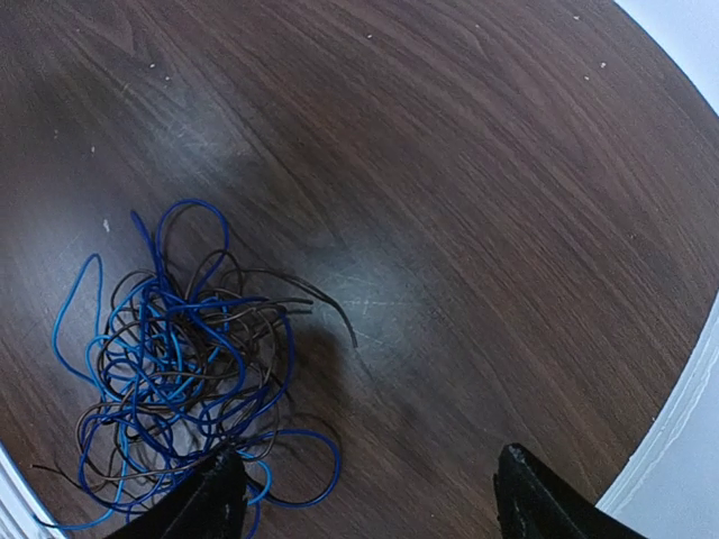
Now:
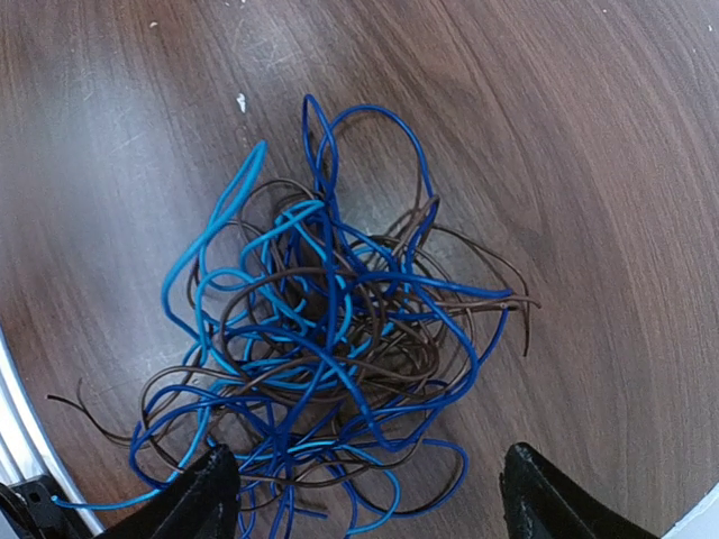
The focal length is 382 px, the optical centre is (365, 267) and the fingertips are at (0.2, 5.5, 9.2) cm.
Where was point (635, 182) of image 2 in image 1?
[423, 170]
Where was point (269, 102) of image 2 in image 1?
[122, 220]
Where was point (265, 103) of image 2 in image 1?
[120, 221]
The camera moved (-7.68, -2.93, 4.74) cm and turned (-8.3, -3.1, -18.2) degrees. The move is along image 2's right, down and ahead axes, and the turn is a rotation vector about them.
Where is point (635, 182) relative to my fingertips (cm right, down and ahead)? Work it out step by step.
In image 1: (423, 170)
Lens distortion: too large to triangulate
Depth by eye ≈ 16.7 cm
Right of the camera ≈ 14.6 cm
Down from the camera ≈ -4.6 cm
From the fingertips = (right, down, depth) - fingertips = (14.6, -4.6, 16.7) - (0.2, 5.5, 9.2) = (14.4, -10.1, 7.5) cm
Between the fingers? no
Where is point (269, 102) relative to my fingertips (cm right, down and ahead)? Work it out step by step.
In image 1: (122, 220)
Lens distortion: too large to triangulate
Depth by eye ≈ 15.4 cm
Right of the camera ≈ -4.2 cm
Down from the camera ≈ -7.2 cm
From the fingertips = (right, down, depth) - fingertips = (-4.2, -7.2, 15.4) - (0.2, 5.5, 9.2) = (-4.4, -12.7, 6.2) cm
Between the fingers? no
